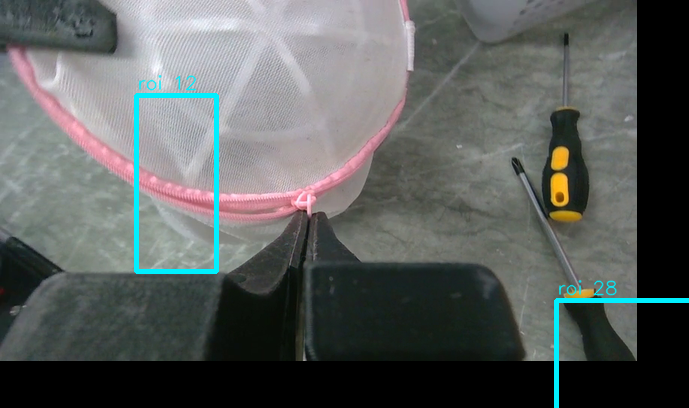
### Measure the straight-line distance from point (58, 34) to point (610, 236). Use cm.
Best guess: 31.5 centimeters.

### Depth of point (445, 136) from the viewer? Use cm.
27.4 centimeters.

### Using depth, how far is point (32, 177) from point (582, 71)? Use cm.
Approximately 62.1 centimeters.

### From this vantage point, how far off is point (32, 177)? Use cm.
Roughly 42.6 centimeters from the viewpoint.

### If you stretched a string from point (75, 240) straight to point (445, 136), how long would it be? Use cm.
I get 41.3 centimeters.

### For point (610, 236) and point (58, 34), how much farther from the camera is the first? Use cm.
About 11.4 centimeters.

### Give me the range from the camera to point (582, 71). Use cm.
Roughly 25.6 centimeters.

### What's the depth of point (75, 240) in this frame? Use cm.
Roughly 37.0 centimeters.

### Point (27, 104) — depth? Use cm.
Roughly 47.9 centimeters.

